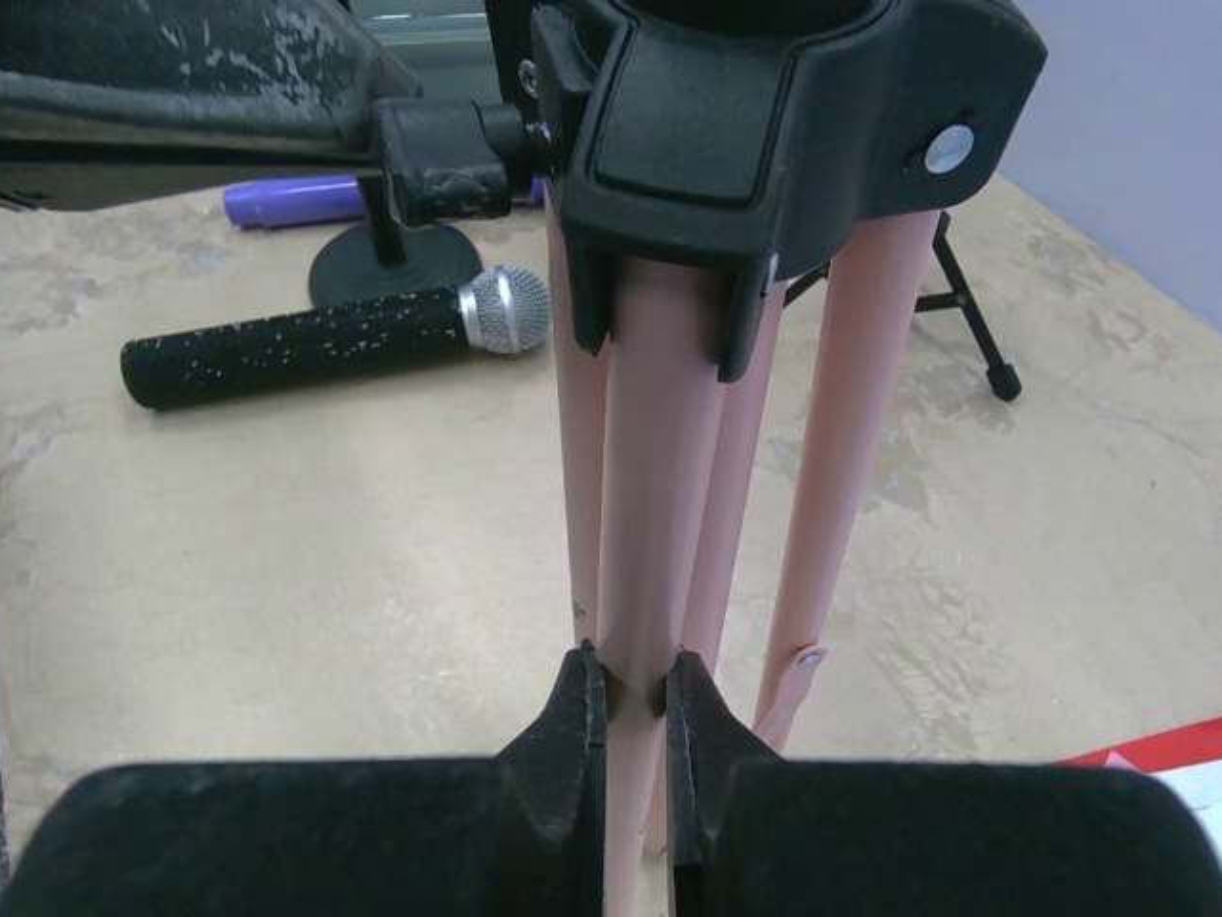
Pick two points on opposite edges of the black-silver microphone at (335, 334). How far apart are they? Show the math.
Real span ≈ 3.8 cm
Opposite edges: (331, 308), (342, 376)
Span in the image = √((342 − 331)² + (376 − 308)²) = 69 px
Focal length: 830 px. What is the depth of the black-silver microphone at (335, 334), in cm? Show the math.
Distance = focal length × real span / span in the image = 830 × 3.8 / 69 = 45.7 cm
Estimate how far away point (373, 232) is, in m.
0.505
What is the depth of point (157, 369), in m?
0.446
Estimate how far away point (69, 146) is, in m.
0.115
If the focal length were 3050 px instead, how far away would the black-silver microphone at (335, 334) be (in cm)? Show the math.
Distance = focal length × real span / span in the image = 3050 × 3.8 / 69 = 168.0 cm
